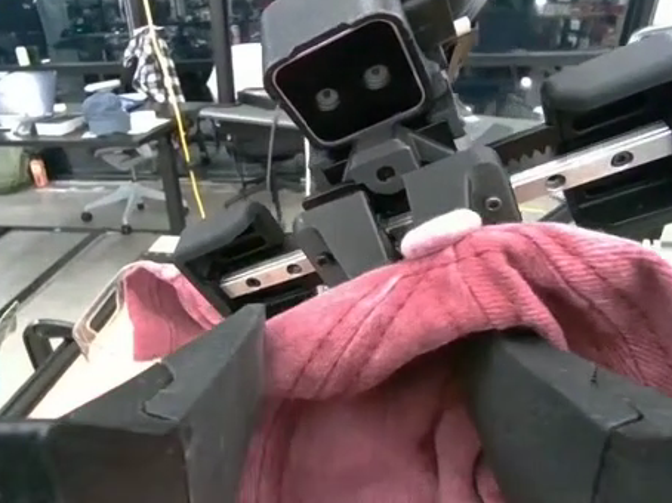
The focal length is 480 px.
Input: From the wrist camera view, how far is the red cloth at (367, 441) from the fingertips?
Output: Around 24 mm.
